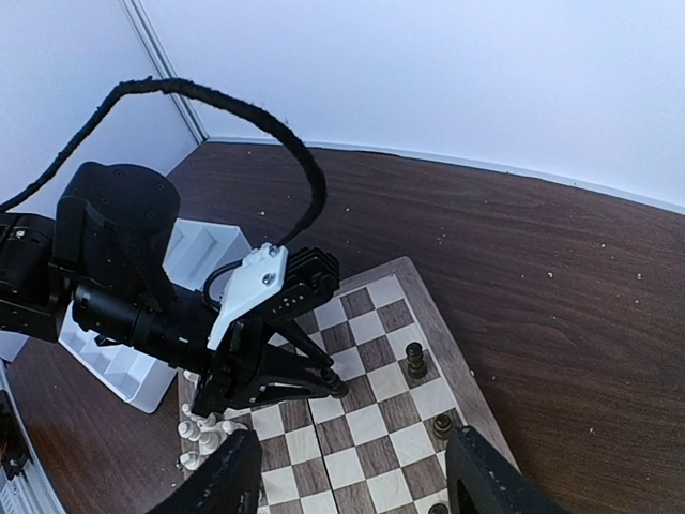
Tell me the distance from the viewpoint to pixel (221, 436).
30.3 cm
Work out how far pixel (511, 82) is from the camera's viewpoint.
40.3 cm
How much farther off is pixel (337, 104) than pixel (310, 450)?
30.2 cm
Depth reading at pixel (630, 425)?
23.0 cm
Depth check: which is nearer the camera, pixel (399, 127) or pixel (649, 332)?
pixel (649, 332)
How far are pixel (221, 436) and pixel (310, 450) from each other?
9.3 cm
What is the distance between pixel (399, 127) and pixel (337, 104), measured point to point?
11.6 cm
